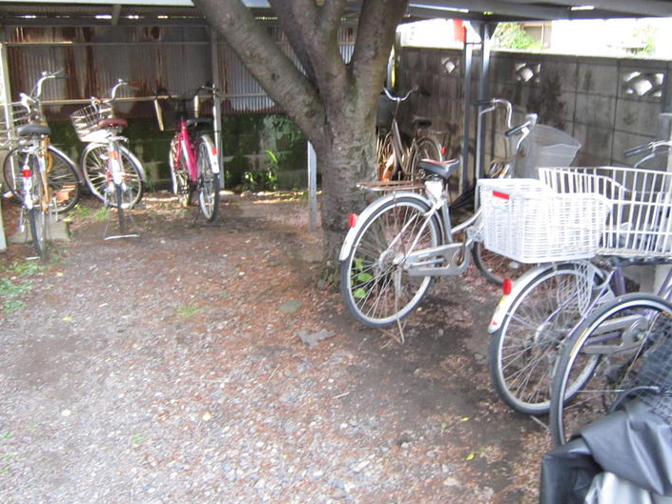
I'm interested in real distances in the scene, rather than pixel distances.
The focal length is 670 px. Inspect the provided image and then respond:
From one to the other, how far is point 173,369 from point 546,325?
2.08 metres

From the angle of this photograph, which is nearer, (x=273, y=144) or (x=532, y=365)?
(x=532, y=365)

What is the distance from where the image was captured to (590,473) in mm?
2249

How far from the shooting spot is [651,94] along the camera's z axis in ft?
14.5

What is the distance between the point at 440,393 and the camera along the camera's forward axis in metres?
3.58

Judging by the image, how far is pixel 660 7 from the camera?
4058mm

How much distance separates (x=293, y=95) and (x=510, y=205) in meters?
2.04

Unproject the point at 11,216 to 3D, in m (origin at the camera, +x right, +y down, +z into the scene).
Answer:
(-3.28, -0.37, 6.97)

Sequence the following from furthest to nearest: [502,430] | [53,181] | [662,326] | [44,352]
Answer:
[53,181], [44,352], [502,430], [662,326]

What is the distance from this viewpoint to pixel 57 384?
3.80 metres

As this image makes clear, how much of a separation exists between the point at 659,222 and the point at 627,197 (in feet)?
5.69

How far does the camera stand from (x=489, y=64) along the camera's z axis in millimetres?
6252

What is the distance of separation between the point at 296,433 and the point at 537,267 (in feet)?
4.56

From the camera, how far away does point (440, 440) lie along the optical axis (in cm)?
318

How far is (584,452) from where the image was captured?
219cm

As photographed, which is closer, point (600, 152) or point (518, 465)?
point (518, 465)

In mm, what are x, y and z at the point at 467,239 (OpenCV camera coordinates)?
(823, -79, 4188)

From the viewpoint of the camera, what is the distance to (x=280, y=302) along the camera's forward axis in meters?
4.75

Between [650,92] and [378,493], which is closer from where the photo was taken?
[378,493]

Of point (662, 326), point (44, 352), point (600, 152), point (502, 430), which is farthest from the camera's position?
point (600, 152)

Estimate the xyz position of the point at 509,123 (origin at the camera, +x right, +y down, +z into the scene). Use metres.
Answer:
(1.34, -1.00, 5.12)

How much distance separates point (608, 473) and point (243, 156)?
22.0 ft

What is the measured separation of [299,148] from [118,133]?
2240mm
